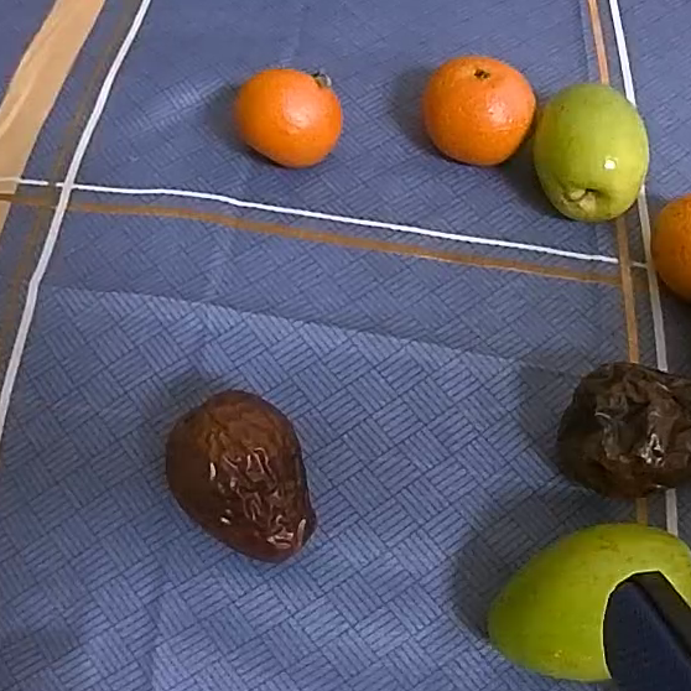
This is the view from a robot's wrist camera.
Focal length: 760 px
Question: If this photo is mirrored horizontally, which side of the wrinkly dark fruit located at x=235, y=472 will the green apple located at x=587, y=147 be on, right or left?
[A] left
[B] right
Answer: A

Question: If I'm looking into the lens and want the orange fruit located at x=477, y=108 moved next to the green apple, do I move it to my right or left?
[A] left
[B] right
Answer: A

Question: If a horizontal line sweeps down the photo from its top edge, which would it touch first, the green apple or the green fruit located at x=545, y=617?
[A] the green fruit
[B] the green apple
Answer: B

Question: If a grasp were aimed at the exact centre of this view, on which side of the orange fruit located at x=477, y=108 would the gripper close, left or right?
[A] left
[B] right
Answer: A

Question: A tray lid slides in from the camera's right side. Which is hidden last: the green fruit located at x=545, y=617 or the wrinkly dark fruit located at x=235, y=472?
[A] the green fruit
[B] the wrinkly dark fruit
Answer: B

